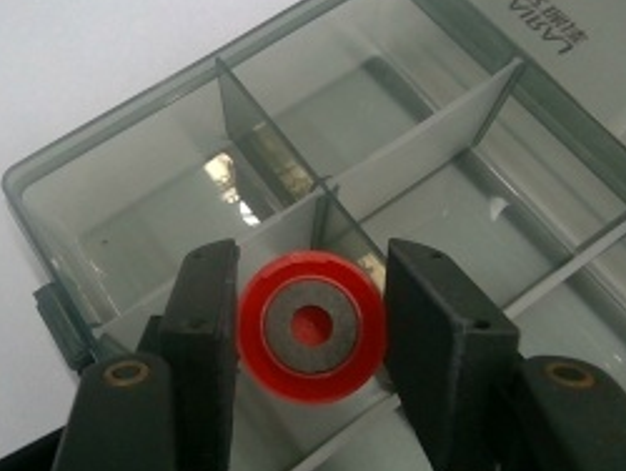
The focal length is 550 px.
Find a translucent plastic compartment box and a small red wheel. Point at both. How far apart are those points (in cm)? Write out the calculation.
Translucent plastic compartment box: pixel (366, 129), depth ≈ 18.1 cm
Small red wheel: pixel (311, 306), depth ≈ 9.0 cm
Difference in the image plane ≈ 5.8 cm
Depth difference = 18.1 - 9.0 = 9.1 cm
Total distance = sqrt(difference in the image plane^2 + depth difference^2) = sqrt(5.8^2 + 9.1^2) = 10.8 cm
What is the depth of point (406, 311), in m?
0.084
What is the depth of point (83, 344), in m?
0.124
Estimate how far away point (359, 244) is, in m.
0.128
